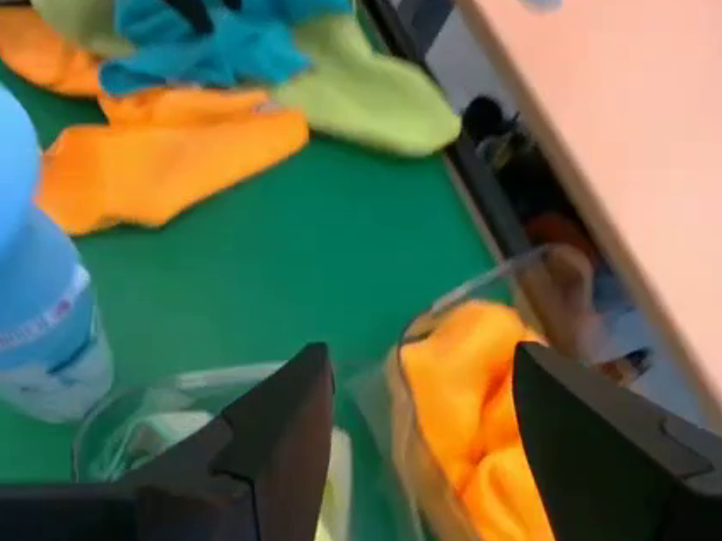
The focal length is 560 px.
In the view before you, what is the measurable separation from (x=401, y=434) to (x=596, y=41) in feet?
1.776

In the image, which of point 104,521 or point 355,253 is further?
point 355,253

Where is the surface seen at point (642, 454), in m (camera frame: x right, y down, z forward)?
(0.033, 0.021, 0.063)

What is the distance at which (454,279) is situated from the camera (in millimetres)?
476

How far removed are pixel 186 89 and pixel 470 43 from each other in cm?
35.0

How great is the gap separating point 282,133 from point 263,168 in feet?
0.108

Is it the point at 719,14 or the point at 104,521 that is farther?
the point at 719,14

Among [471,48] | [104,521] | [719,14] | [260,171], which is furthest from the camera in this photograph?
[719,14]

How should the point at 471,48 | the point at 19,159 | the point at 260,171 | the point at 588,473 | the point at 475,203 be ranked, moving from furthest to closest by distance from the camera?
the point at 471,48 → the point at 475,203 → the point at 260,171 → the point at 19,159 → the point at 588,473

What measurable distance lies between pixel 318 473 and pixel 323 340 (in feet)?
1.074

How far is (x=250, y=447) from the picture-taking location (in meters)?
0.066

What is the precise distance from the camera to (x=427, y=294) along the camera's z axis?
0.461 metres

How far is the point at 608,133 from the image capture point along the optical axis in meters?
0.593

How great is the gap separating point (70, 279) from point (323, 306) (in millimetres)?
240

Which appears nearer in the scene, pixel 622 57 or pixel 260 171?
pixel 260 171

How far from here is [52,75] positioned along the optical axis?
407 mm

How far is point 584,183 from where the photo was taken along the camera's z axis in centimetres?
55.6

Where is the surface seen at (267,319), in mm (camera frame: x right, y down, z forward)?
(-69, 36, 407)

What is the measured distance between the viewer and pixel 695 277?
0.549m

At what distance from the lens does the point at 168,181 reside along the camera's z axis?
39.2cm

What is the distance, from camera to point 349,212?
1.536 feet

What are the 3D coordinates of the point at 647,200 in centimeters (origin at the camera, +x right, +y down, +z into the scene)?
(29.8, -7.3, 57.1)

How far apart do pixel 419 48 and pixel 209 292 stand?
0.329m
